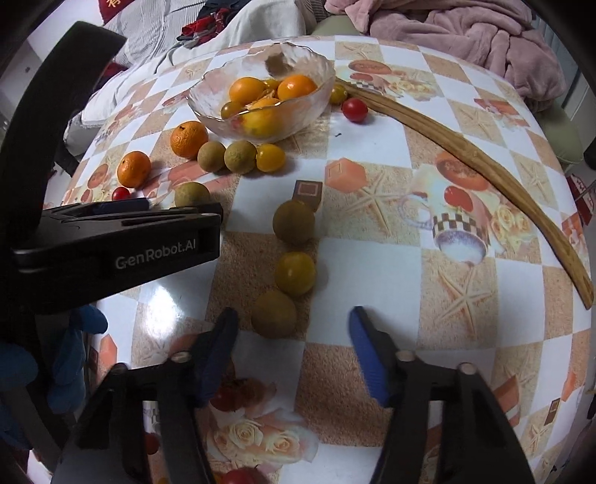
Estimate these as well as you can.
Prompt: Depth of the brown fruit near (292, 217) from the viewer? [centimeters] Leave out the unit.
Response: 13

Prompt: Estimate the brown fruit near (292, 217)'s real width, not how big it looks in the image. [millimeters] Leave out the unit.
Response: 24

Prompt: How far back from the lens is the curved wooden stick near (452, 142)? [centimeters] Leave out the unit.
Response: 14

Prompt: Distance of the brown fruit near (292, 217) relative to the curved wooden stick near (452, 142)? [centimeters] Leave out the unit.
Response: 15

